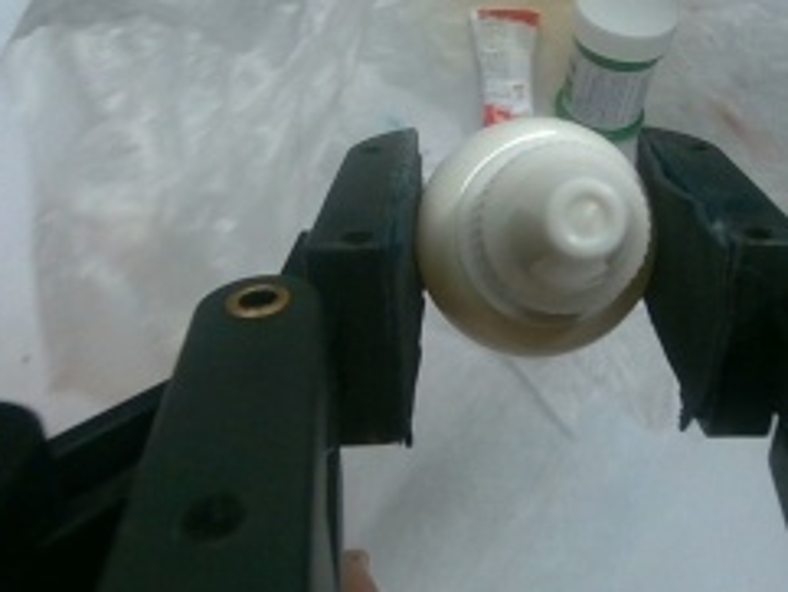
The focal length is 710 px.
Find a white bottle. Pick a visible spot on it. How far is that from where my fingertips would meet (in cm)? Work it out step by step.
Where the fingertips would meet: pixel (522, 205), depth ≈ 10.8 cm
White bottle: pixel (537, 237), depth ≈ 8.5 cm
Ahead = object depth − fingertip depth = 8.5 − 10.8 = -2.3 cm
Right of the fingertips ≈ 0.1 cm
Down from the fingertips ≈ 0.5 cm
Total distance = √(ahead² + right² + down²) = √((-2.3)² + 0.1² + 0.5²) = 2.4 cm
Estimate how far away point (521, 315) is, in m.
0.09
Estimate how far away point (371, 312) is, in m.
0.08
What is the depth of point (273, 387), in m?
0.06
